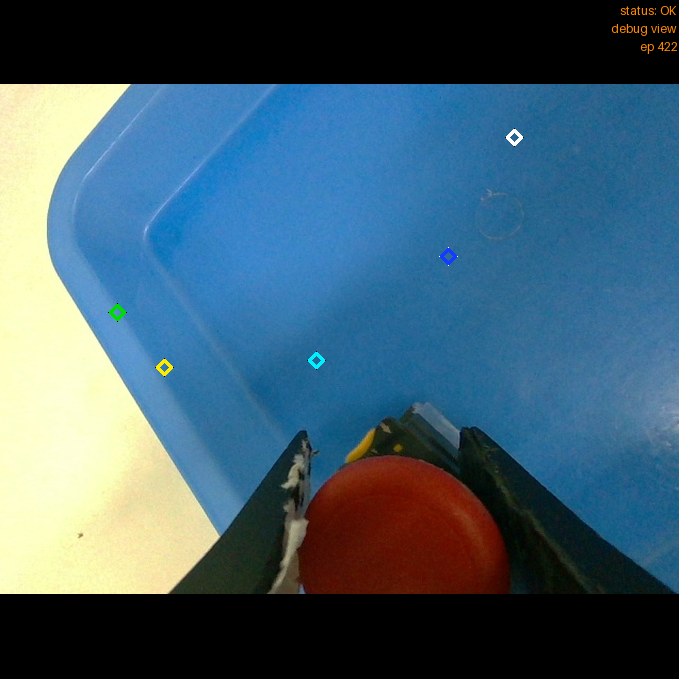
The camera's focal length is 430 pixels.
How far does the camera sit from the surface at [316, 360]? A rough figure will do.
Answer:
Approximately 0.16 m.
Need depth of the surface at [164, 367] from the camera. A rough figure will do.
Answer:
Approximately 0.15 m.
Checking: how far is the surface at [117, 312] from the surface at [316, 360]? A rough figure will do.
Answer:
Approximately 0.07 m.
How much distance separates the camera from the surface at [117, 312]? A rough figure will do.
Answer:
Approximately 0.16 m.
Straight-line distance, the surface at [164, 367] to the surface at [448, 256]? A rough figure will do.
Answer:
Approximately 0.11 m.
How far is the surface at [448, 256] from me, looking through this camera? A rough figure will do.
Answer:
Approximately 0.15 m.
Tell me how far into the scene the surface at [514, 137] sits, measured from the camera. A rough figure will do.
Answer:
Approximately 0.15 m.
